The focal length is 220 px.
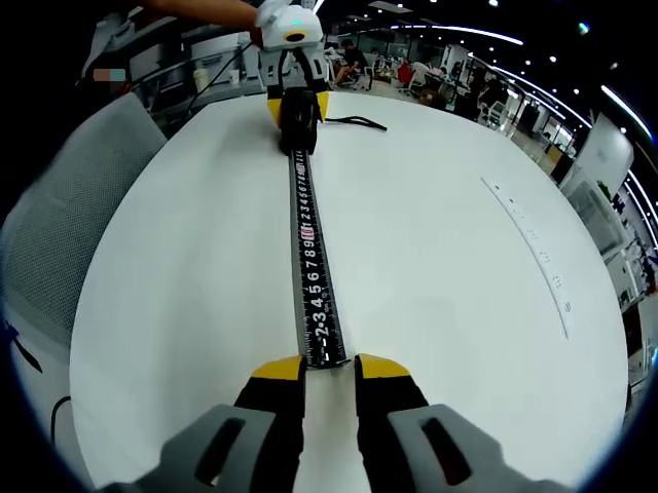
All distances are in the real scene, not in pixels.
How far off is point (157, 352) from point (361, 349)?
0.155m

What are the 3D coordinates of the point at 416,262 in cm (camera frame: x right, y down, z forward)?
(7.5, 0.8, 18.4)

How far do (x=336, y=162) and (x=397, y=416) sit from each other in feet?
0.881

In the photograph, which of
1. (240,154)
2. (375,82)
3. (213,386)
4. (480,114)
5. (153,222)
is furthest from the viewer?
(375,82)

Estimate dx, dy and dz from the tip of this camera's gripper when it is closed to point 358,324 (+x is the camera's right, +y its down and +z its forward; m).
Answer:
(0.014, -0.011, 0.023)

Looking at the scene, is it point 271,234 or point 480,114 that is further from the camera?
point 480,114

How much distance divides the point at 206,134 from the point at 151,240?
0.255 metres

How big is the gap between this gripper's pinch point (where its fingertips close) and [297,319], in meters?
0.036

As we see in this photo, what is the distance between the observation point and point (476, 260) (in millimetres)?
193

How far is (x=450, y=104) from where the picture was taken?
3.184 metres

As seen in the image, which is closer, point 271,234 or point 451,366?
point 451,366

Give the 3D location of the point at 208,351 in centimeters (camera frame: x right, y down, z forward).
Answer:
(-8.7, 6.9, 12.3)

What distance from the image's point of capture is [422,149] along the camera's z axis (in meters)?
0.323

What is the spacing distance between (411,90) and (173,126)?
15.345 ft

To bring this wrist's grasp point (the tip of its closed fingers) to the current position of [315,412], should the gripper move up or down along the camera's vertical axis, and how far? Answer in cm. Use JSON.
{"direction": "down", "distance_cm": 3.8}

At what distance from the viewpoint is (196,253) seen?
168 millimetres

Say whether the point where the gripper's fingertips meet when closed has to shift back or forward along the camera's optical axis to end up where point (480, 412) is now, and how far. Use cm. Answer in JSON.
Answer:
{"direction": "back", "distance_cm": 1.9}

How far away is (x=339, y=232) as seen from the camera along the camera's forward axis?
0.639ft

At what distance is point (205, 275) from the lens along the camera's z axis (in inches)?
6.16

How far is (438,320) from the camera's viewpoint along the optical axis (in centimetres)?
15.3

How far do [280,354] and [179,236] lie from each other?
149mm

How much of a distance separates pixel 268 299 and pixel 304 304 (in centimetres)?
3.2

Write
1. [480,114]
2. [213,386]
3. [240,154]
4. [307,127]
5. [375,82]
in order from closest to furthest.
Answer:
[213,386] → [307,127] → [240,154] → [480,114] → [375,82]

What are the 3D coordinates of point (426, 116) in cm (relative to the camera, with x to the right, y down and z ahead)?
(25.8, -37.6, 47.2)

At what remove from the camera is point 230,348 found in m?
0.128

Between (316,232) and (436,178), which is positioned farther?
(436,178)

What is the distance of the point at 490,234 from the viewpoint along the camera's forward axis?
8.63 inches
